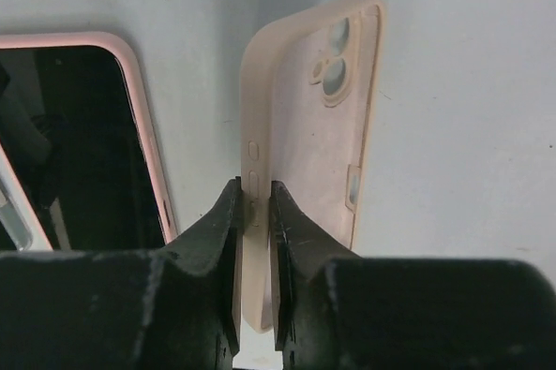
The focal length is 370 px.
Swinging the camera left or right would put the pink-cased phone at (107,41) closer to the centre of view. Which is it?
Left.
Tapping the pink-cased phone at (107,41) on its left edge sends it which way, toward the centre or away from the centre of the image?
Toward the centre.
